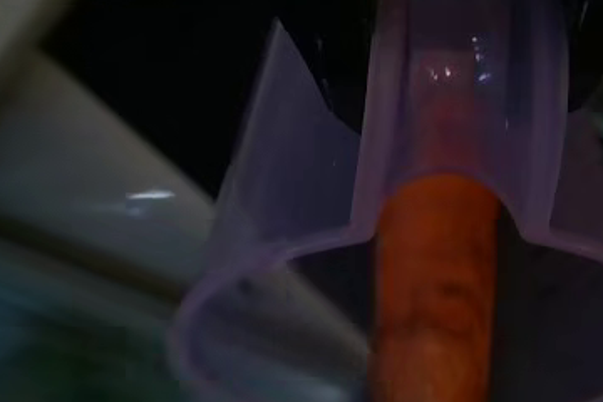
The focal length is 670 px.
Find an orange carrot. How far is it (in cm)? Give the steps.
Location: (426, 359)
Edge pixels: (371, 381), (488, 387)
Size in pixels = √((488 − 371)² + (387 − 381)²) = 117 px
Actual size ≈ 1.7 cm
Distance = focal length × actual size / size in pixels = 670 × 1.7 / 117 = 9.7 cm
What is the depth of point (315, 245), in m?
0.087
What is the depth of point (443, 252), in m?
0.089
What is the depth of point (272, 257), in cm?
9.0
